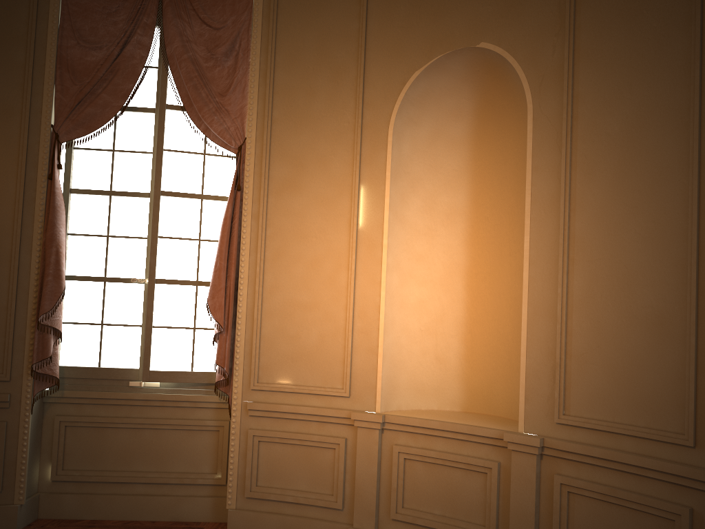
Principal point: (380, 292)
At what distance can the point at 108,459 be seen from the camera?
430 cm

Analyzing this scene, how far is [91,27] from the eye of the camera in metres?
4.19

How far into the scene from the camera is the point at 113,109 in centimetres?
421

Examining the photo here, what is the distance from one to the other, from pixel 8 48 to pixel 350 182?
2.45 metres

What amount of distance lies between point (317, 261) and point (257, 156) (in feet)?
2.79

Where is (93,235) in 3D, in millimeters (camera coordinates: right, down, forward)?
(-2048, -410, 4362)

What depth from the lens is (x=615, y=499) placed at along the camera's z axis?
2924 millimetres

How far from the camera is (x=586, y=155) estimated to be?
3176 millimetres

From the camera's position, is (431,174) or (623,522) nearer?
(623,522)

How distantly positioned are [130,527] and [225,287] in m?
1.74

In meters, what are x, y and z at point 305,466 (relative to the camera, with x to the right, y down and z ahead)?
(-0.49, 1.14, 3.99)

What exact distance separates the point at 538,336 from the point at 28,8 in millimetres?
3954

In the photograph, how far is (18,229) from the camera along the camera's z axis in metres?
4.02

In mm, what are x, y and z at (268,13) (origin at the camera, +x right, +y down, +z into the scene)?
(-777, -1939, 4241)

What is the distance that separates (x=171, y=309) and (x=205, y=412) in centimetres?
78

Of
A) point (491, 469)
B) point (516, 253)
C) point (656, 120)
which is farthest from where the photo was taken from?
point (516, 253)

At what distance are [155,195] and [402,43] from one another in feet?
6.50

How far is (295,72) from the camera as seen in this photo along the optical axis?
417 cm

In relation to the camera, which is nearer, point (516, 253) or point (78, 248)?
point (516, 253)

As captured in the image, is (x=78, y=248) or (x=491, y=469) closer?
(x=491, y=469)

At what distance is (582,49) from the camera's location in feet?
10.6

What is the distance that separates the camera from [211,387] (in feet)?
14.3

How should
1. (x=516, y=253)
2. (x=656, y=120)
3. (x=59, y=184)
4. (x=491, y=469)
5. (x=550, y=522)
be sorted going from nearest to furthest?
(x=656, y=120)
(x=550, y=522)
(x=491, y=469)
(x=516, y=253)
(x=59, y=184)
